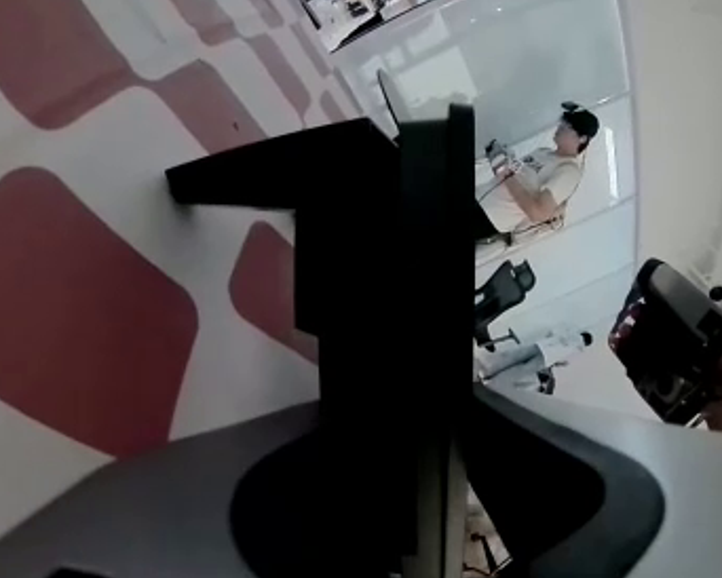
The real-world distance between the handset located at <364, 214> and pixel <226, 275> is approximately 3.3 in.
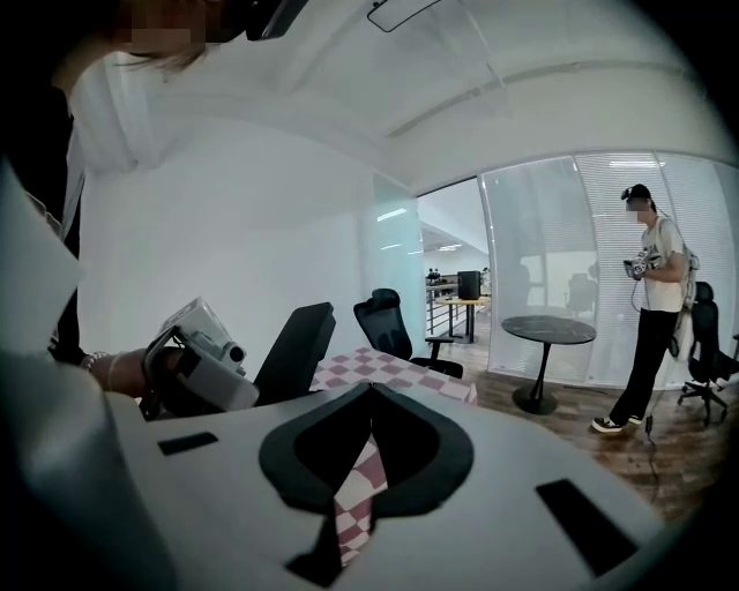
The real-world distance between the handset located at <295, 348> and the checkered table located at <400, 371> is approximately 24.9 in.
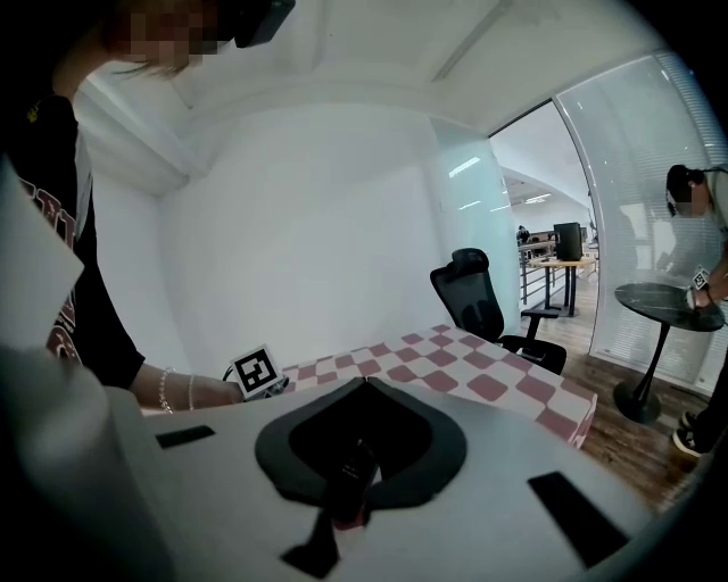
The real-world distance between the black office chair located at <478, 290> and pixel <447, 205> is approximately 31.1 in.
